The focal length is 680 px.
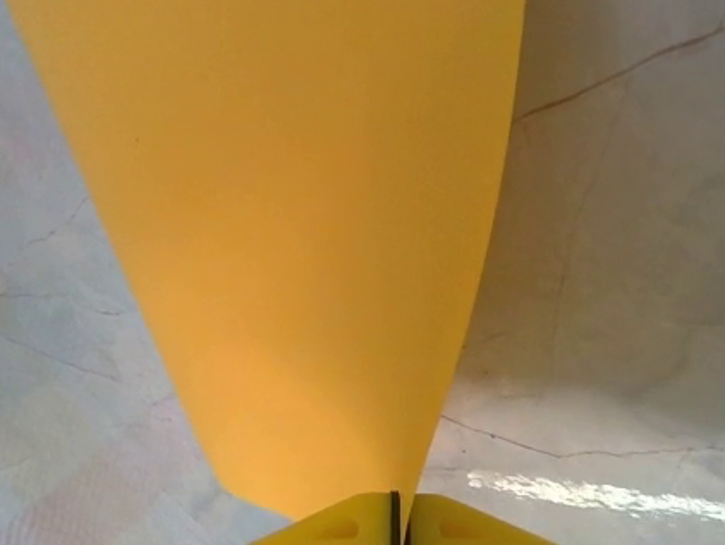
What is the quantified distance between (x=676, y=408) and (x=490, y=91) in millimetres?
50

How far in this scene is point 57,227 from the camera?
0.161 meters

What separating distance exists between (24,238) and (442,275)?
12.3 cm

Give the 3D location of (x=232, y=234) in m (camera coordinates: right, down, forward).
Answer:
(-0.023, -0.007, 0.121)

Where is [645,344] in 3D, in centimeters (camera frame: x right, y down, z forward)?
(3.8, 1.0, 8.8)

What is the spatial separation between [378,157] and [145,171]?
5.4 cm

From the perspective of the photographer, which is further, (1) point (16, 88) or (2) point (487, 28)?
(1) point (16, 88)

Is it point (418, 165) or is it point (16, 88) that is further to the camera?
point (16, 88)

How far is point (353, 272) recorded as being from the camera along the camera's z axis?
0.354 ft

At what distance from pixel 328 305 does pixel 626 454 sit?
5.2cm

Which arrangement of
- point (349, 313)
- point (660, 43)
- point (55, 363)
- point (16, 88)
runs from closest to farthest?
point (660, 43) → point (349, 313) → point (16, 88) → point (55, 363)

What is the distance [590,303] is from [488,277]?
0.049 ft

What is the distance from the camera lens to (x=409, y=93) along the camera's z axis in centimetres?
8.7

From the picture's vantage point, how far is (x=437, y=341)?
0.347 feet

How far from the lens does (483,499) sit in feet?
0.404

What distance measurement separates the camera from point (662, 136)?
74 millimetres

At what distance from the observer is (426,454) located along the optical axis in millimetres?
117

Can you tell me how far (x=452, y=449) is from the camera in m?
0.121

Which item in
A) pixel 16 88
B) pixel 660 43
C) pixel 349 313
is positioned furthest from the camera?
pixel 16 88

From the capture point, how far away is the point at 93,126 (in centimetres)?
13.1

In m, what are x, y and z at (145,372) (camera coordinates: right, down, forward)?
(-0.055, 0.025, 0.174)

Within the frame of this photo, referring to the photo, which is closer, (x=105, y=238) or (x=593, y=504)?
(x=593, y=504)

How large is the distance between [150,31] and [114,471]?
0.163 meters
